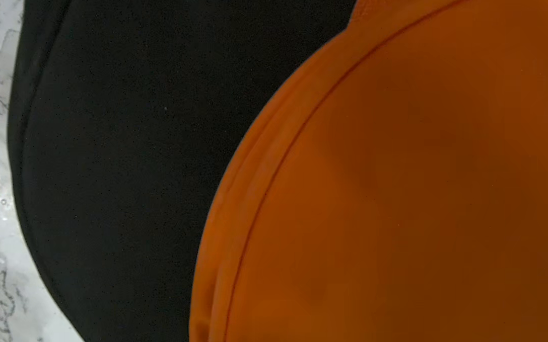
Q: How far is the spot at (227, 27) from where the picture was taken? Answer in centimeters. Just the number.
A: 12.7
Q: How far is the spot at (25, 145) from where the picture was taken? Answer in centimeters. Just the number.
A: 11.5
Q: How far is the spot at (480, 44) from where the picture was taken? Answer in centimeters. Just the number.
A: 11.6
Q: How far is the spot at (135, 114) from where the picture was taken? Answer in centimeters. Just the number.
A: 12.2
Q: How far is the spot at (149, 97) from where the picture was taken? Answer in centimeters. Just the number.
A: 12.3
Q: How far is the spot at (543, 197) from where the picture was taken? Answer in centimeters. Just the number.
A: 13.8
